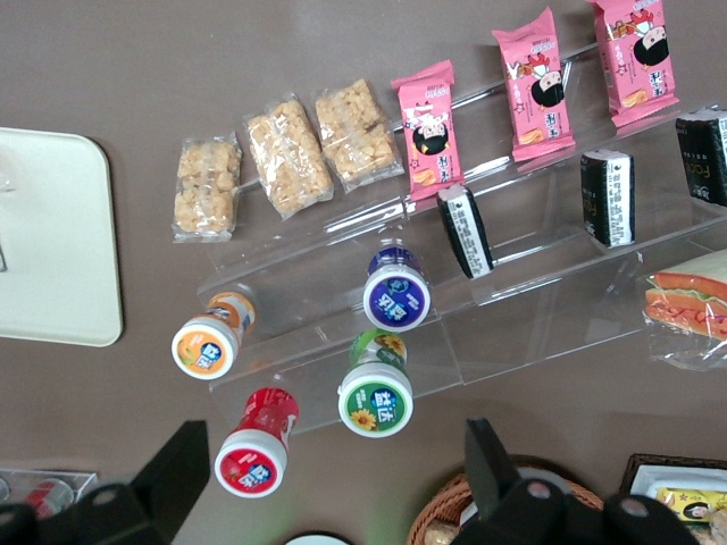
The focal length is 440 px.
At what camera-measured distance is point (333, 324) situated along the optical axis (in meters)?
0.518

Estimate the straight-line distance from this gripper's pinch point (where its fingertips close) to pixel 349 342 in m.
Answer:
0.251

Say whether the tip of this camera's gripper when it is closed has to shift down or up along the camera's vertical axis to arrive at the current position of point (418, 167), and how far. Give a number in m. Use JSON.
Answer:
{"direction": "up", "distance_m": 0.157}

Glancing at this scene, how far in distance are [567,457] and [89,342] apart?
66.6cm

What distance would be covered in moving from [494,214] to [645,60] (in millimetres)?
197

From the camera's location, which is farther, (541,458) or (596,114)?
(541,458)

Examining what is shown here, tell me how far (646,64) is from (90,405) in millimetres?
780

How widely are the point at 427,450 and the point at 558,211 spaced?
362 millimetres

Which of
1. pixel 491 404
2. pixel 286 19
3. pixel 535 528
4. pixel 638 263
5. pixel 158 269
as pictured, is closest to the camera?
pixel 535 528

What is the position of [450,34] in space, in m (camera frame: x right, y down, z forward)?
(0.084, -0.246, 0.448)

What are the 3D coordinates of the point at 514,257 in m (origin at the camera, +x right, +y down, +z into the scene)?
(0.165, -0.018, 0.497)

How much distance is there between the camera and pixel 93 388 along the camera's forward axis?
60.4 cm

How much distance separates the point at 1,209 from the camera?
53.0cm

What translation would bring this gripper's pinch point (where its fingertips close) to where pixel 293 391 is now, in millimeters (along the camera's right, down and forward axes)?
(-62, 60, 265)

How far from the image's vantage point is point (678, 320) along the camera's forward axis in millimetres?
348

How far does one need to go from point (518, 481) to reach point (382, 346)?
26.2 centimetres

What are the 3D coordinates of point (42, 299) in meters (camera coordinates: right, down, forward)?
(-0.423, 0.034, 0.563)

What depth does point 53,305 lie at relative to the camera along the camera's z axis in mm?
565

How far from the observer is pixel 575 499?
0.101 meters

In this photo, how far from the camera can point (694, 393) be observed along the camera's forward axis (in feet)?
1.844

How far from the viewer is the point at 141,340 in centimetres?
57.6

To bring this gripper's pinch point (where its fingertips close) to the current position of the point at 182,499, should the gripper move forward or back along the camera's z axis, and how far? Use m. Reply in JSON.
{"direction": "back", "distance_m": 0.035}

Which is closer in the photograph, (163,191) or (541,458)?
(163,191)

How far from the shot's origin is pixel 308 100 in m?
0.474

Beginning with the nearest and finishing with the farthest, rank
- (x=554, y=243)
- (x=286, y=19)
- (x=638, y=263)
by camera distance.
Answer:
(x=638, y=263), (x=286, y=19), (x=554, y=243)

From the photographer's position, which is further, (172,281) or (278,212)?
(172,281)

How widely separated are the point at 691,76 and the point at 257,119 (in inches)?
17.92
